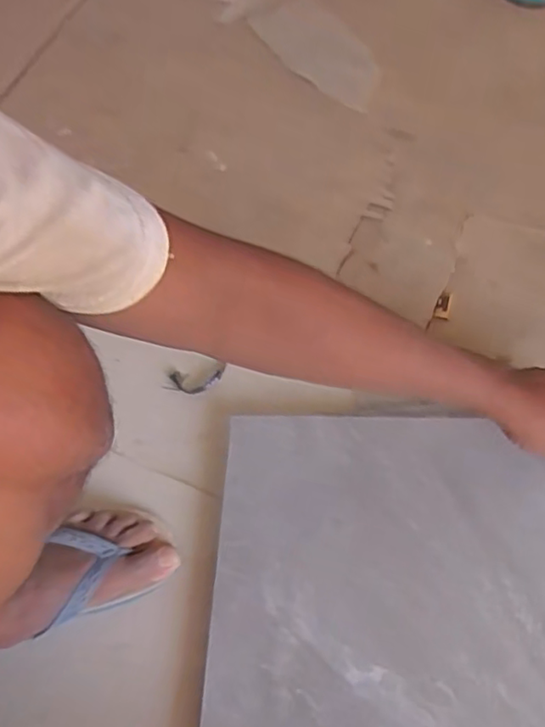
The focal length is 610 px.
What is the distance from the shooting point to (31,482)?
11.04 inches

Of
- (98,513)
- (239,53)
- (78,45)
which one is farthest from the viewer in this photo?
(78,45)

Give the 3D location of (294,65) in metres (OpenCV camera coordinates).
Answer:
(0.049, -0.395, 0.960)

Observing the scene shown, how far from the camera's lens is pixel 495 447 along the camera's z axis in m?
0.587

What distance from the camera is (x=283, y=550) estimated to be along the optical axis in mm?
576

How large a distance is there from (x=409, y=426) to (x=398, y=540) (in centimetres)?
12.1

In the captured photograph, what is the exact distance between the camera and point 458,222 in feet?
2.578

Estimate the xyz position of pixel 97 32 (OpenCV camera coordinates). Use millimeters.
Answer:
(-246, -481, 1119)

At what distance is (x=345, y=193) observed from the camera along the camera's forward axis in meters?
0.825

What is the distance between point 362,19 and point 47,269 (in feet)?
2.891

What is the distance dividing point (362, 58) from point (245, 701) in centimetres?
84.5

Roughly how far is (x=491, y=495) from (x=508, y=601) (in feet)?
0.340

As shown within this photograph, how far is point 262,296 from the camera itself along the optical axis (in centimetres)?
39.4

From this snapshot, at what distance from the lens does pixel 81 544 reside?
59.4 cm

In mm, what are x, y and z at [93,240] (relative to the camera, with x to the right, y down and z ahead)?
(-70, -45, 288)

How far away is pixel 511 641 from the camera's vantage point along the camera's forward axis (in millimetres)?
496

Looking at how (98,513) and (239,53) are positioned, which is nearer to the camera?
(98,513)

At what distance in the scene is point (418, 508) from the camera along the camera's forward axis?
573mm

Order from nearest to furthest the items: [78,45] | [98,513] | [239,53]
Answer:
[98,513]
[239,53]
[78,45]

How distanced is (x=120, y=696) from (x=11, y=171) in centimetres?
47.8

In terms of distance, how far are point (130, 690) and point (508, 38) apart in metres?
0.990

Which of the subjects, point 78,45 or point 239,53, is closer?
point 239,53
